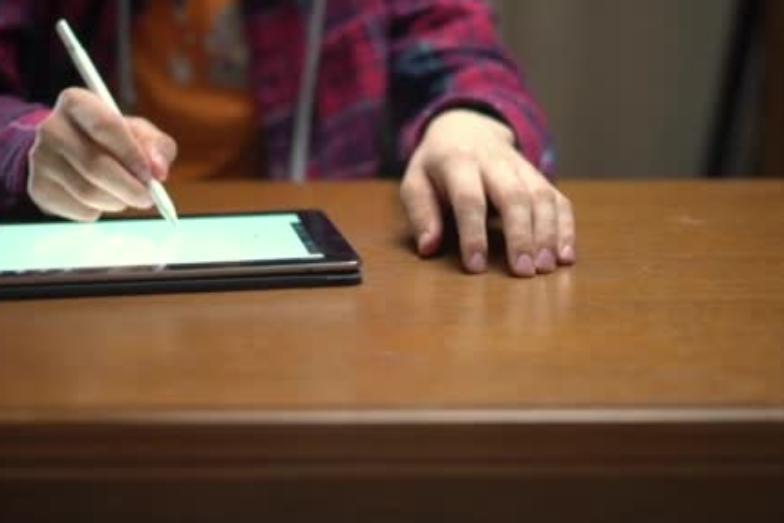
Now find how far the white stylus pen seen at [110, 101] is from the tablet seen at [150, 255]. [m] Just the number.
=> 0.113
